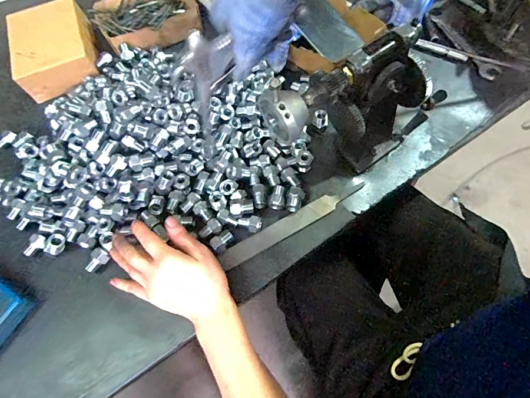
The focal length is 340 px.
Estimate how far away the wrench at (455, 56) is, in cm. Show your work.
Opposite edges: (415, 43), (500, 73)
Physical span parallel to the image plane ≈ 15.2 cm
Apparent span = sqrt((500 - 415)^2 + (73 - 43)^2) = 90 px
Distance = focal length * physical span / apparent span = 340 * 15.2 / 90 = 57.4 cm
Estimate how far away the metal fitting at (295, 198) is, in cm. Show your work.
Opposite edges: (294, 186), (294, 212)
Physical span parallel to the image plane ≈ 3.5 cm
Apparent span = 212 - 186 = 26 px
Distance = focal length * physical span / apparent span = 340 * 3.5 / 26 = 45.8 cm
